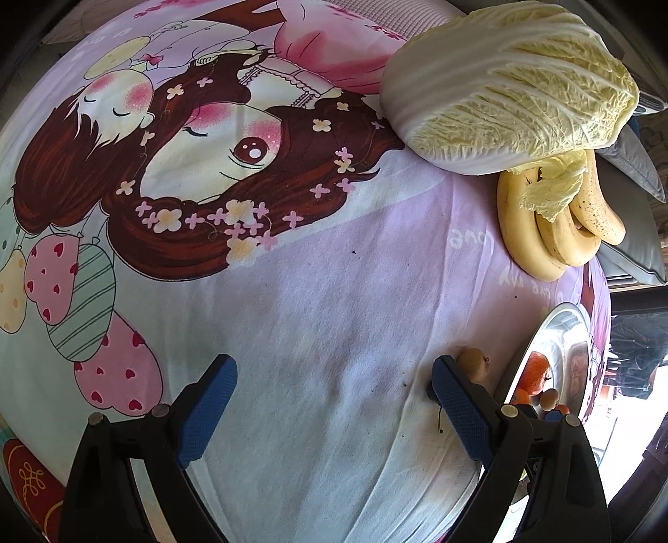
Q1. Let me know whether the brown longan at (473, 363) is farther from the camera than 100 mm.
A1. Yep.

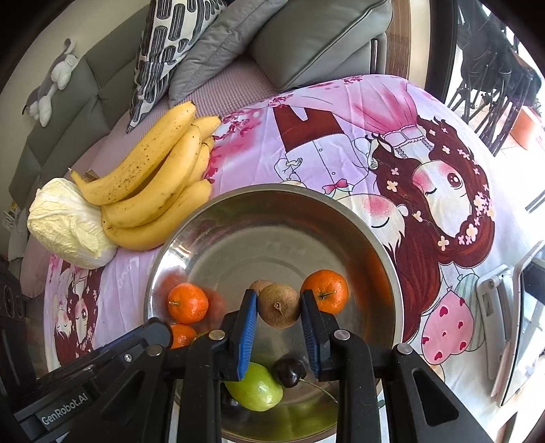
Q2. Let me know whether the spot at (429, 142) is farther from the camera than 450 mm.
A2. Nope.

